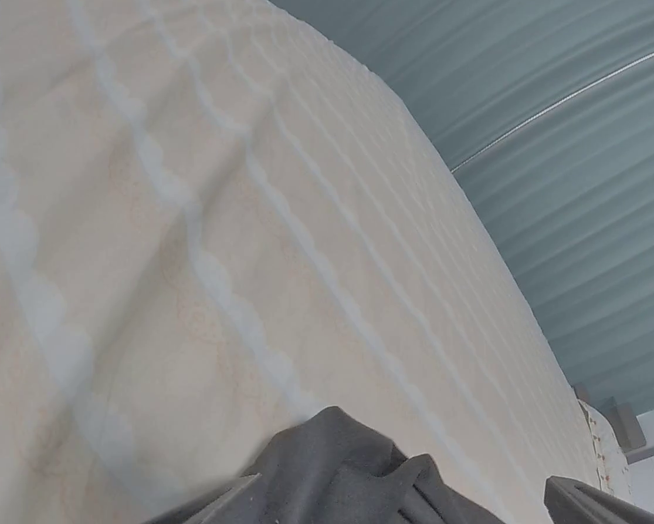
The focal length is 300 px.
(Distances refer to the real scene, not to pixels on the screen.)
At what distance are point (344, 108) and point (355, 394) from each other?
42.7 centimetres

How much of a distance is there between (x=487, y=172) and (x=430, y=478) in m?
1.419

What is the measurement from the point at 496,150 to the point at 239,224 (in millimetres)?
1403

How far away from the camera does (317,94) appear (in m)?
0.400

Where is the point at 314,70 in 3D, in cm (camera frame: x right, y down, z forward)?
(-3.1, -29.9, 46.1)

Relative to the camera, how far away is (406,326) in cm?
24.1

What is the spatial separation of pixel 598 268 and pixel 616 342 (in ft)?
1.370

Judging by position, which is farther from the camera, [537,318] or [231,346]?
[537,318]

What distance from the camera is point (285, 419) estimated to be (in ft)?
0.412

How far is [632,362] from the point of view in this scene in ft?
3.240

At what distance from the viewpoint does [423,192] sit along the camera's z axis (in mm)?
535

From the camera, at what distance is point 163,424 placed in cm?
9.4

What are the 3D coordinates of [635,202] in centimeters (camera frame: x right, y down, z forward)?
(129.9, -35.7, 91.7)

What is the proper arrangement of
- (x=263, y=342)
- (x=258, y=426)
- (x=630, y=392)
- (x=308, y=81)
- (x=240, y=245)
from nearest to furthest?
(x=258, y=426) < (x=263, y=342) < (x=240, y=245) < (x=308, y=81) < (x=630, y=392)

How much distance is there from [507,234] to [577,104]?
0.678 meters

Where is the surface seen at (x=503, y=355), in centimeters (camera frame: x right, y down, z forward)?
(27.4, 13.9, 40.5)

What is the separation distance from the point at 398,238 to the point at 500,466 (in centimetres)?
26.6

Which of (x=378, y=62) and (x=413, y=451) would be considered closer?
(x=413, y=451)

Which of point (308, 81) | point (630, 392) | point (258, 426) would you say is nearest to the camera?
point (258, 426)

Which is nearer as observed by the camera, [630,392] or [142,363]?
[142,363]

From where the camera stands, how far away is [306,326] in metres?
0.167

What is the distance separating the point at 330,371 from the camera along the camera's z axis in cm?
16.0

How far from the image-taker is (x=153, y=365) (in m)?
0.104
